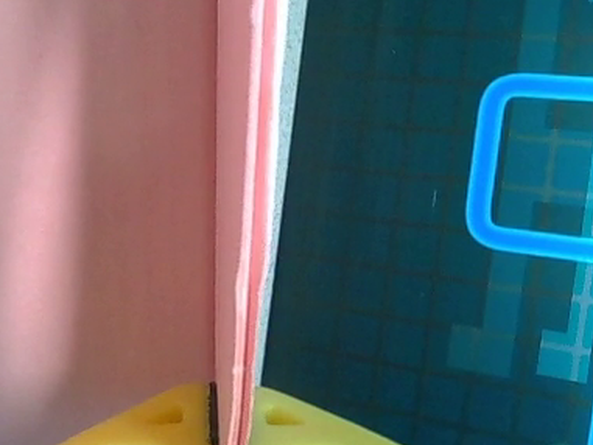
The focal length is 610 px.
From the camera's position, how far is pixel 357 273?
50.2 centimetres

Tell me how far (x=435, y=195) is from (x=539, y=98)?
0.102 metres

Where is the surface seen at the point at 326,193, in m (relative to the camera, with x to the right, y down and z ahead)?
(0.023, -0.024, 0.502)

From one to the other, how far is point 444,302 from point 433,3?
231 mm

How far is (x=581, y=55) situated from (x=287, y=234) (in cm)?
25.5

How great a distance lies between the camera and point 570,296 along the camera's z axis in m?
0.474

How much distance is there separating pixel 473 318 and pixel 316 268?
12.5cm

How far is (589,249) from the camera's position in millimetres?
470

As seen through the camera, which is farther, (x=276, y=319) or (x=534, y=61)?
(x=276, y=319)

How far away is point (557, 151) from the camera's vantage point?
47.0 cm

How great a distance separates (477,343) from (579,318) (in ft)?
0.242

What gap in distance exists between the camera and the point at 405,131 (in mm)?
488

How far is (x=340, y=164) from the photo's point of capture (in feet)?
1.636

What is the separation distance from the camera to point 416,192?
490mm

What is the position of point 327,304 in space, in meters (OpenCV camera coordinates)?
(0.024, 0.066, 0.507)

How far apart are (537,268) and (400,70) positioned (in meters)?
0.181

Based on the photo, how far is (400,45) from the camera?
48.5cm

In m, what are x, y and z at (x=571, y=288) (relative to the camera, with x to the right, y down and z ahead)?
(0.199, 0.048, 0.474)

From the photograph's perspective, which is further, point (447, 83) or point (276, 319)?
point (276, 319)

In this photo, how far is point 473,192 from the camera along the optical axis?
0.482 metres
